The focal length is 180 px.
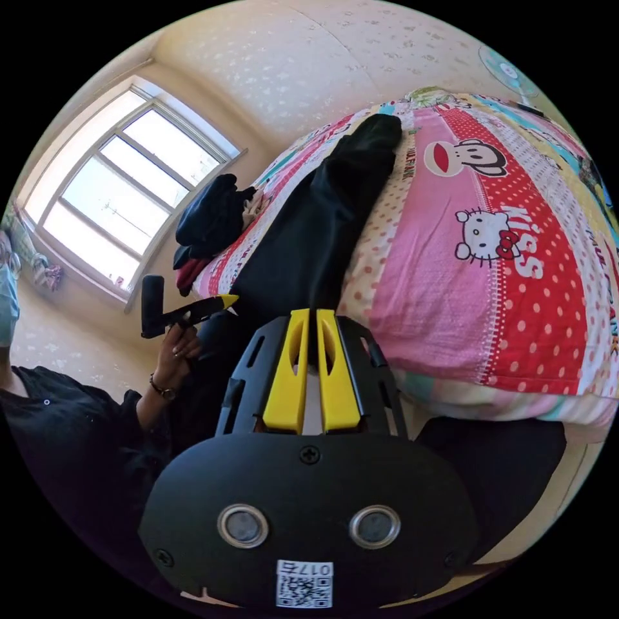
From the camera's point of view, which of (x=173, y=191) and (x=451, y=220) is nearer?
(x=451, y=220)

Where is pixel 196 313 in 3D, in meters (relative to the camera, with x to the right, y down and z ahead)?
(-0.177, -0.003, 0.252)

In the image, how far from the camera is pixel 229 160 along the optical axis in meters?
1.136

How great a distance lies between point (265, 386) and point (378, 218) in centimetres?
21.5

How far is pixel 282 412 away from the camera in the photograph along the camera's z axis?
0.062 meters

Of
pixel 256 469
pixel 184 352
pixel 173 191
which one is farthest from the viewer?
pixel 173 191

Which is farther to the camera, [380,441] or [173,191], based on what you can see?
[173,191]

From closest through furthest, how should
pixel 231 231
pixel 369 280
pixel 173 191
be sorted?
pixel 369 280, pixel 231 231, pixel 173 191

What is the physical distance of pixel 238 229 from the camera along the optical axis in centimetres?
49.0

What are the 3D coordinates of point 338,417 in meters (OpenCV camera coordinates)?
(0.011, 0.038, 0.060)

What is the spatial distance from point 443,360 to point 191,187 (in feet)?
6.100

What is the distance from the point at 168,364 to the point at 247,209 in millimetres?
499

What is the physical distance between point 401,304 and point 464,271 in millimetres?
59

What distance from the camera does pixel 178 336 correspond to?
25.3 cm

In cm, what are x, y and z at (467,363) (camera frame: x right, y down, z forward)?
(10.3, 3.1, 8.8)

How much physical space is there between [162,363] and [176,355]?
0.035 m

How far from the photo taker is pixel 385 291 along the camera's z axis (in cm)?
14.7

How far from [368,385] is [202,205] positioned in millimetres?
601

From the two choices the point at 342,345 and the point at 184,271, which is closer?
the point at 342,345

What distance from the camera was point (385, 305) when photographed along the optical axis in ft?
0.467

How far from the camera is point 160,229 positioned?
103.1 centimetres

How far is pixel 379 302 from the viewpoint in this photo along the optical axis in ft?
0.482

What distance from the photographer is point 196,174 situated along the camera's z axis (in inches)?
44.23
